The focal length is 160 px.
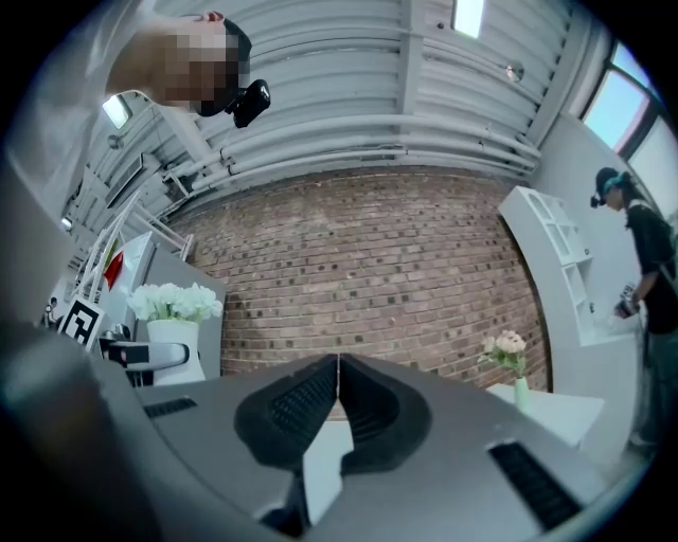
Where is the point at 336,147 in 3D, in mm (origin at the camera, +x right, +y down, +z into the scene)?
(-36, -1016, 1127)

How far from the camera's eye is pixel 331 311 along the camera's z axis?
840 mm

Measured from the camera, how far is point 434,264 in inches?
35.40

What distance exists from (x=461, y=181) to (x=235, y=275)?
2105mm

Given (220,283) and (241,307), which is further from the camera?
(241,307)

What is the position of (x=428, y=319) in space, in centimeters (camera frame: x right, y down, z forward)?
(47.0, 25.9, 77.6)

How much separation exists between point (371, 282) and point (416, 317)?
312mm

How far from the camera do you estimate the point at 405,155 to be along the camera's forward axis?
1217mm

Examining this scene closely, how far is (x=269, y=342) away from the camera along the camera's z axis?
794 millimetres

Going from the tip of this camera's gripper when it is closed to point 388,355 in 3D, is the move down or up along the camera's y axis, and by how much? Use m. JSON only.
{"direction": "down", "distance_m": 0.367}

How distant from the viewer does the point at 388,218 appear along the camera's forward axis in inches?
41.81

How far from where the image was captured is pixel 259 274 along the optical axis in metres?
0.965

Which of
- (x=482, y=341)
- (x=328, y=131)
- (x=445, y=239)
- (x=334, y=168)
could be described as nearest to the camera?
(x=482, y=341)

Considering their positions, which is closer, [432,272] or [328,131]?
[432,272]

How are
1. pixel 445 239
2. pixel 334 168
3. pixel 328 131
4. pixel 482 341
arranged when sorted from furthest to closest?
pixel 334 168, pixel 328 131, pixel 445 239, pixel 482 341

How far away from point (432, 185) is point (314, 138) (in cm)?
110.0

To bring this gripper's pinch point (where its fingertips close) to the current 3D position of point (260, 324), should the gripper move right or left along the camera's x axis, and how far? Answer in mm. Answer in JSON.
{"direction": "left", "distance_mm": 455}

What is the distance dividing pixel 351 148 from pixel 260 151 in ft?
2.617

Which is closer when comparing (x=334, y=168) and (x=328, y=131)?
(x=328, y=131)

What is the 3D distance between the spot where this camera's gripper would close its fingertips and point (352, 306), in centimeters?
75.2

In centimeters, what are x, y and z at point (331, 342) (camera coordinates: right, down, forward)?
(-4.9, 36.6, 77.7)

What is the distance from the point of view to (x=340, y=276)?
0.917 meters

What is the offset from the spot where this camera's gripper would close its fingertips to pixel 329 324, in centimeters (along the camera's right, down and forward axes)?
(-4.9, 22.8, 70.7)

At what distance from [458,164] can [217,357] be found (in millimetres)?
2621

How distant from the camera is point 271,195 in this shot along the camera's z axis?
127.7 cm

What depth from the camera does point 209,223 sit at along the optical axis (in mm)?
1232

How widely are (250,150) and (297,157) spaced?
42.8cm
